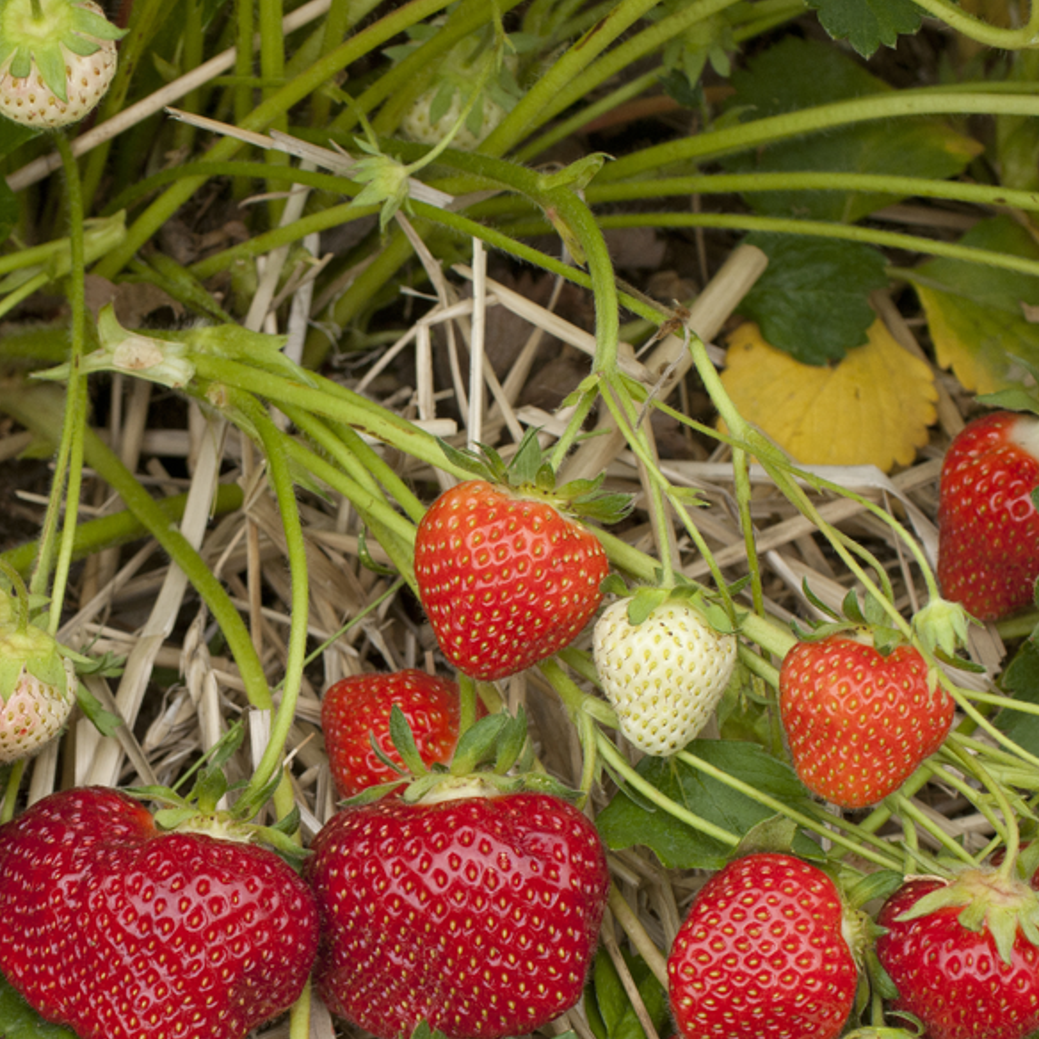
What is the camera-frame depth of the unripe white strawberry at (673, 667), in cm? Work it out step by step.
Edges: (669, 599), (669, 754)
Real size across the view ≈ 2.3 cm
Apparent size = 754 - 599 = 155 px
Focal length ≈ 5210 px
Distance from the camera = focal length * real size / apparent size = 5210 * 2.3 / 155 = 77.3 cm
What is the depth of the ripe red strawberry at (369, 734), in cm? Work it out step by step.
Edges: (320, 723), (460, 723)
Real size across the view ≈ 2.1 cm
Apparent size = 460 - 320 = 140 px
Distance from the camera = focal length * real size / apparent size = 5210 * 2.1 / 140 = 78.2 cm
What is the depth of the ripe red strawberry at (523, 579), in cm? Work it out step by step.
Edges: (488, 482), (488, 680)
Real size across the view ≈ 2.9 cm
Apparent size = 680 - 482 = 198 px
Distance from the camera = focal length * real size / apparent size = 5210 * 2.9 / 198 = 76.3 cm
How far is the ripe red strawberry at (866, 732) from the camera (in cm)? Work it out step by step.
Edges: (779, 710), (956, 710)
Real size across the view ≈ 2.6 cm
Apparent size = 956 - 779 = 177 px
Distance from the camera = focal length * real size / apparent size = 5210 * 2.6 / 177 = 76.5 cm
